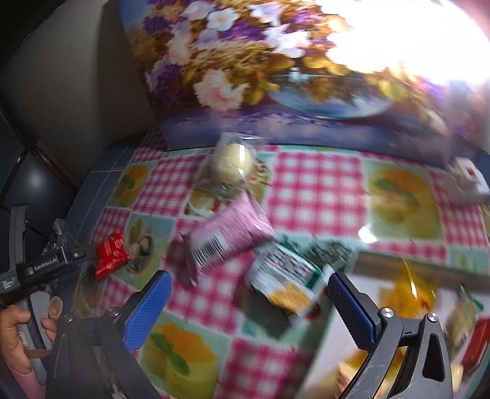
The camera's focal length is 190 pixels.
Between the pale round snack at pixel column 233, row 163 and the green-and-white packet at pixel column 285, row 276, the greater distance from the camera belongs to the pale round snack.
The estimated depth of the pink packet at pixel column 233, row 236 from the camera is 0.185 metres.
Taking depth into account, the pale round snack at pixel column 233, row 163 and the green-and-white packet at pixel column 285, row 276 are 0.148 metres apart.
For the green-and-white packet at pixel column 285, row 276, the width is 0.049 metres.
